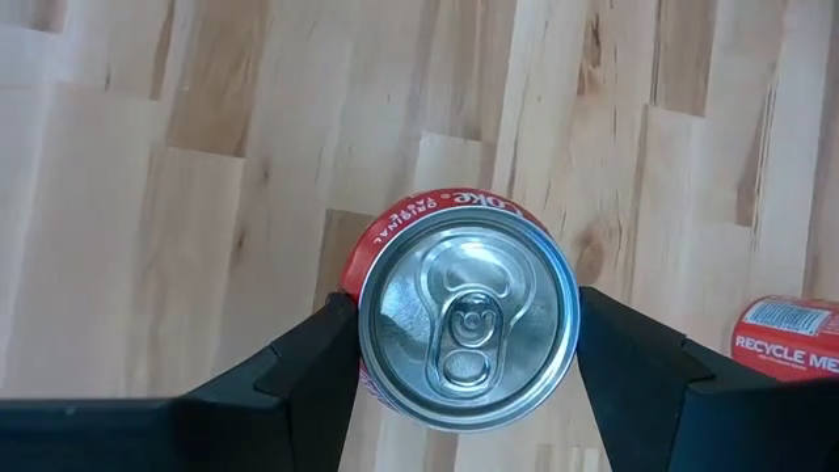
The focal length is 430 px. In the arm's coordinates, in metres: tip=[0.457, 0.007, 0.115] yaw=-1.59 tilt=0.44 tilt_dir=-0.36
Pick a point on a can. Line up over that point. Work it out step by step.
Can: pixel (459, 281)
Where the gripper would land: (461, 313)
Offset right in the image ≈ -0.003 m
Offset up in the image ≈ 0.009 m
Image right, in the arm's axes = (cos(yaw), sin(yaw)) = (cos(-1.59), sin(-1.59)) = (-0.019, -1.000)
Image up, in the arm's axes = (-sin(yaw), cos(yaw)) = (1.000, -0.019)
Move = offset right · image right + offset up · image up = -0.003 · (-0.019, -1.000) + 0.009 · (1.000, -0.019) = (0.009, 0.003) m
New position = tip + move = (0.457, 0.007) + (0.009, 0.003) = (0.466, 0.010) m
Length of the move = √(0.009² + 0.003²) = 0.009 m
Lined up already (within 0.02 m)? 0.009 < 0.02, so yes
